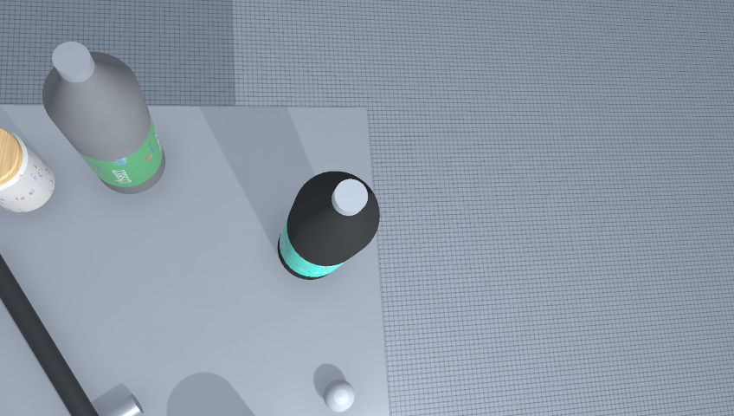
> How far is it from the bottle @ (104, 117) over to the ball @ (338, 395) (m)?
0.428
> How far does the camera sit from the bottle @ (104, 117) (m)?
0.573
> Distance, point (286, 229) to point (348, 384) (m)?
0.230
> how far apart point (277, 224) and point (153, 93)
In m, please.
0.923
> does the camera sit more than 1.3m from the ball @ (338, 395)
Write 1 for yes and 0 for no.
0
